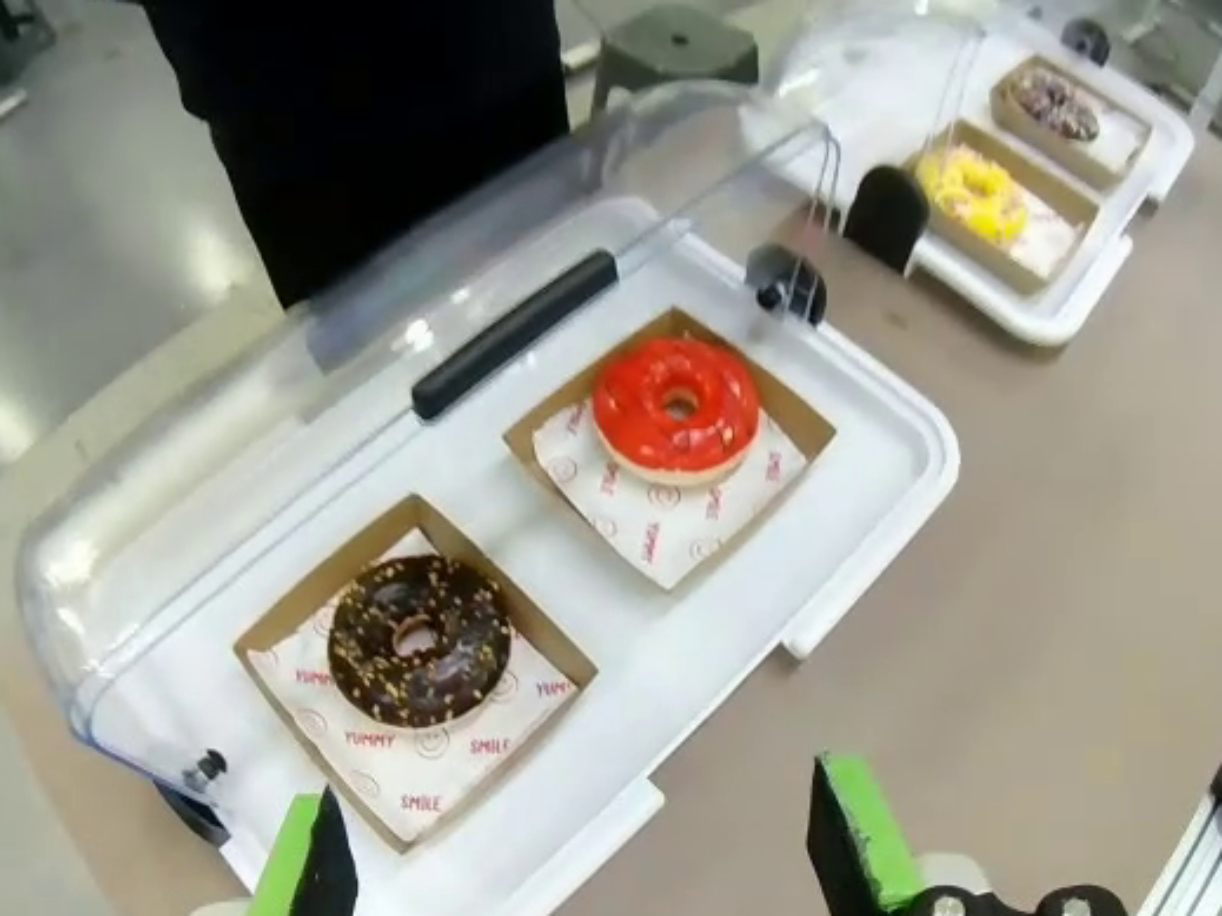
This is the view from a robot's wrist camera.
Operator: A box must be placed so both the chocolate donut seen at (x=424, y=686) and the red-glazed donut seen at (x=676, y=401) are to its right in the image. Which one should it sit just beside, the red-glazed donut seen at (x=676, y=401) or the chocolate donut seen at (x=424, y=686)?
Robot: the chocolate donut
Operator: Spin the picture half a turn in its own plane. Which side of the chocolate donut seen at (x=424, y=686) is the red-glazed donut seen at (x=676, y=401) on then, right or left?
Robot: left
